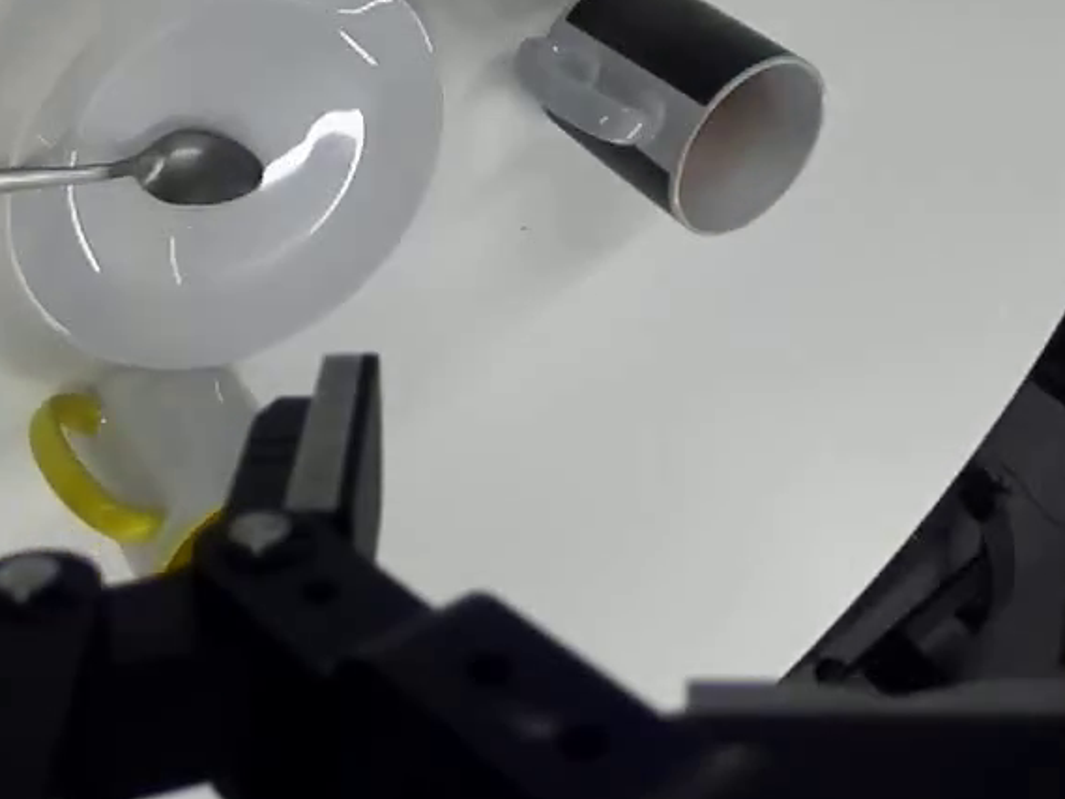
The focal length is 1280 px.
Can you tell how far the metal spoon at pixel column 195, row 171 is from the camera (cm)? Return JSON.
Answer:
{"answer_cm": 50.3}
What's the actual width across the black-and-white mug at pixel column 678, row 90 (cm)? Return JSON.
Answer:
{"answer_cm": 8.2}
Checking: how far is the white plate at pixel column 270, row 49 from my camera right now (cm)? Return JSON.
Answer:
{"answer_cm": 49.9}
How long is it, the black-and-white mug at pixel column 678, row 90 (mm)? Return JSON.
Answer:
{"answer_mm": 128}
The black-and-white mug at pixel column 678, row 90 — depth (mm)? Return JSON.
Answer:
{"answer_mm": 530}
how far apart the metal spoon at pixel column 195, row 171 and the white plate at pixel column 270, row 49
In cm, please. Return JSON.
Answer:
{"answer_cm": 5.6}
